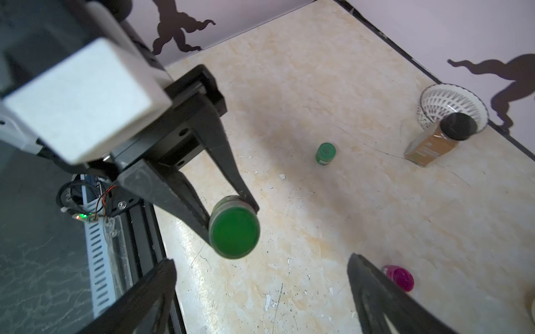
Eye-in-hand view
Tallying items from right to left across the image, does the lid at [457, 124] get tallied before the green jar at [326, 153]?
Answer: yes
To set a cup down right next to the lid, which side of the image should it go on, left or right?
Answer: right
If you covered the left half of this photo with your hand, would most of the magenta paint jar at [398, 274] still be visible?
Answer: yes
